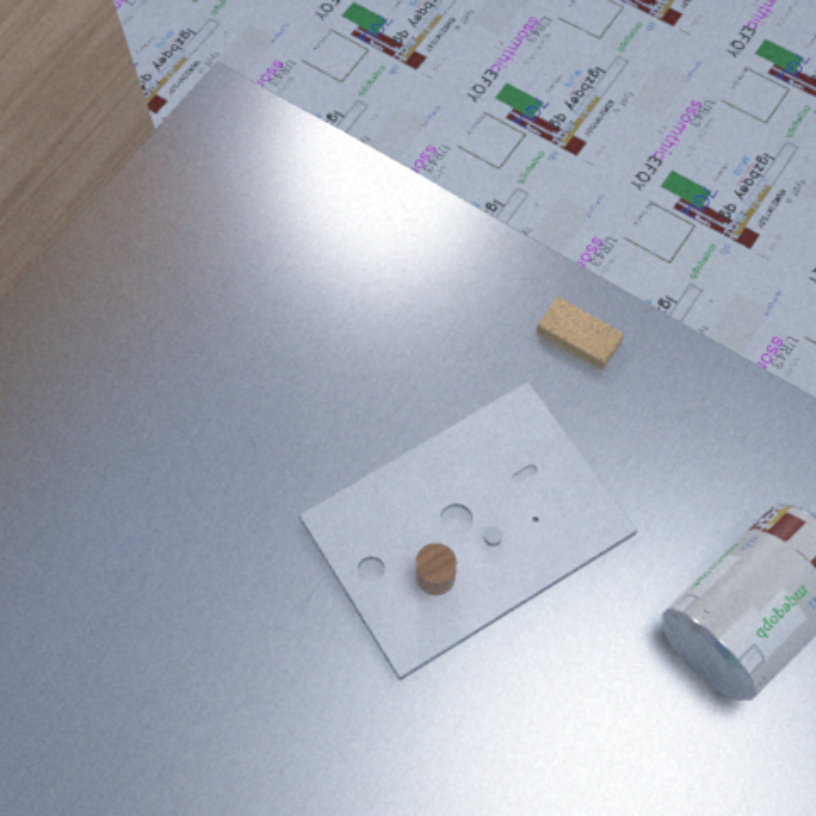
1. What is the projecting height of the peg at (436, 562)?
3.1 cm
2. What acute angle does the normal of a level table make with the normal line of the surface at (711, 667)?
90 deg
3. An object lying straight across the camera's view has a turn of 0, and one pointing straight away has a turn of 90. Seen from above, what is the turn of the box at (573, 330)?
33 deg
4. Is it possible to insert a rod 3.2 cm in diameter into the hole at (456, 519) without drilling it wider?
nope
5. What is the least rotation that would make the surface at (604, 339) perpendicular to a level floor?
90 deg
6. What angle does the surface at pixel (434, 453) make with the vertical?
90 deg
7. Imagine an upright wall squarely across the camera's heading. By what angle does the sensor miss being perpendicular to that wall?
23 deg
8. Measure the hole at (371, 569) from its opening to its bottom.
0.7 cm
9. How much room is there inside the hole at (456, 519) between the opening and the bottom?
0.6 cm
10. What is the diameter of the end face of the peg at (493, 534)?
1.2 cm
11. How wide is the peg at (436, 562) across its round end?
2.7 cm
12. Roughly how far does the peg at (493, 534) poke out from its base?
0.8 cm
